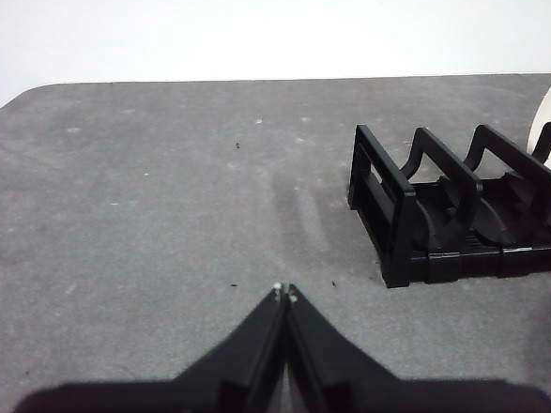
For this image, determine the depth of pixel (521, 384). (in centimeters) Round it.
About 24 cm.
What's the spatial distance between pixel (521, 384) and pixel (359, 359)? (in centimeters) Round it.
About 20 cm.
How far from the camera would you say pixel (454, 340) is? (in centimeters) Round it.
About 26 cm.
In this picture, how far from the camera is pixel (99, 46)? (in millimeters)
About 706 mm.
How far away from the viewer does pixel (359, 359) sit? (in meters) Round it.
About 0.09 m.
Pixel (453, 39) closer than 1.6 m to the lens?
Yes.
